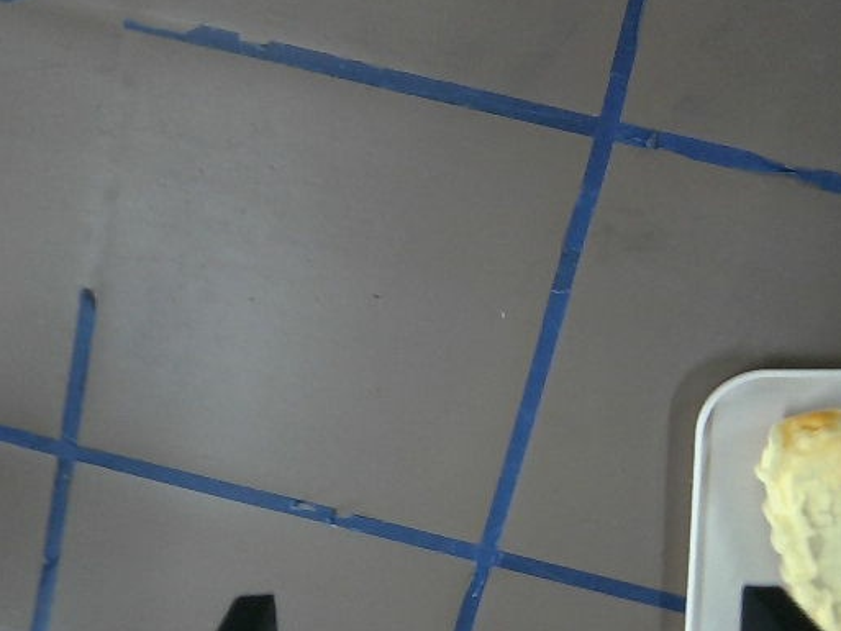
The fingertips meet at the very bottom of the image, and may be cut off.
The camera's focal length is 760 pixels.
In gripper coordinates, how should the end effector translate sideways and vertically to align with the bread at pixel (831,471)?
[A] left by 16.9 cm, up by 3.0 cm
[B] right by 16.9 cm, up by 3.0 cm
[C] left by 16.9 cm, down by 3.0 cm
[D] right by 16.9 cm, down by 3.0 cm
D
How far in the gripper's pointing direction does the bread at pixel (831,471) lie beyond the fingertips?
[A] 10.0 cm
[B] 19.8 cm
B
